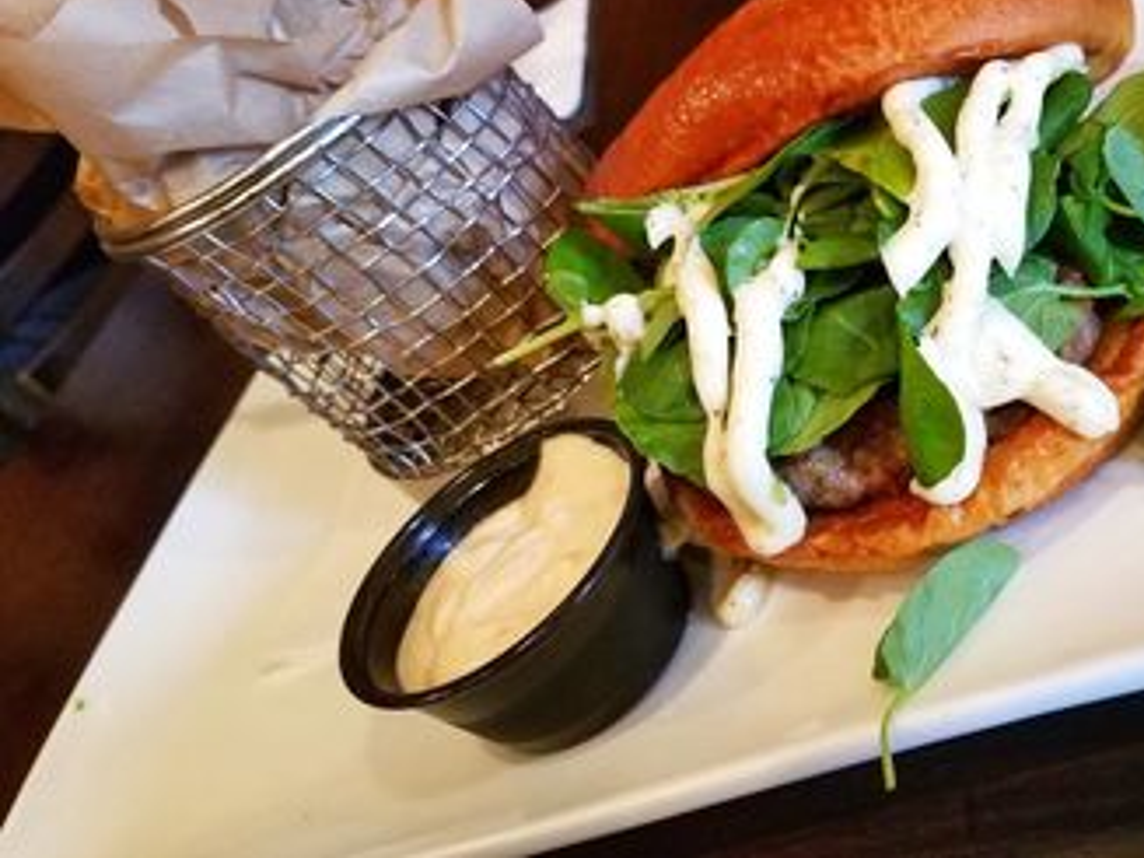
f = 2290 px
the bottom bun located at (988, 506) to the fries basket located at (393, 271) straight line = 15 cm
the bottom bun located at (988, 506) depth from viewpoint = 43 cm
the spot at (617, 607) distance from viewpoint = 45 cm
the meat patty located at (886, 443) depth from viewpoint = 45 cm
